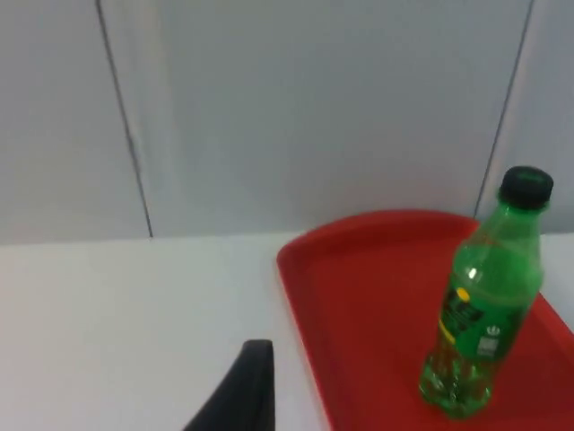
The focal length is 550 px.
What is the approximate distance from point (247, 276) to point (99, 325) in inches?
6.26

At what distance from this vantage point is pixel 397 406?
3.40 inches

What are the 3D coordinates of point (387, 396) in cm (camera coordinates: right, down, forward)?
(1.6, 2.8, 9.0)

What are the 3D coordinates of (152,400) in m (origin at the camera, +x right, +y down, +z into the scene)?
(-0.120, 0.153, 0.483)

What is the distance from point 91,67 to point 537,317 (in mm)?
496

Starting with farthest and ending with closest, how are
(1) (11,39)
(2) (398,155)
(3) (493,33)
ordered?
(2) (398,155), (3) (493,33), (1) (11,39)

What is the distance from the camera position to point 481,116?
58.5 cm

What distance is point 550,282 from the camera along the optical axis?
23.73 inches

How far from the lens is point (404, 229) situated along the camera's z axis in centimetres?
64.2

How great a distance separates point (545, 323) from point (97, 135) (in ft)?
1.593

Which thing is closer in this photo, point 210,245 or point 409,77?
point 409,77

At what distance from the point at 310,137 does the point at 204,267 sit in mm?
185

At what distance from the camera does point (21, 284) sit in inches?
23.23

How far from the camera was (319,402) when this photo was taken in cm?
48.2

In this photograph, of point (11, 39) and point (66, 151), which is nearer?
point (11, 39)

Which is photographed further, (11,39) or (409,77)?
(409,77)

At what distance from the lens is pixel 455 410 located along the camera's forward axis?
46.8 cm

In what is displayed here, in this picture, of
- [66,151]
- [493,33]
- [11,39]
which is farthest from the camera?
[66,151]

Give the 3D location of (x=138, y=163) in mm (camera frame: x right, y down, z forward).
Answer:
(-160, -65, 582)

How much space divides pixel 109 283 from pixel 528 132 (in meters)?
0.480

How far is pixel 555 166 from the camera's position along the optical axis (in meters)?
0.637

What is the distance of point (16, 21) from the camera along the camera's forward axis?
0.478m

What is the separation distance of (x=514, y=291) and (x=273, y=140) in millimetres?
301
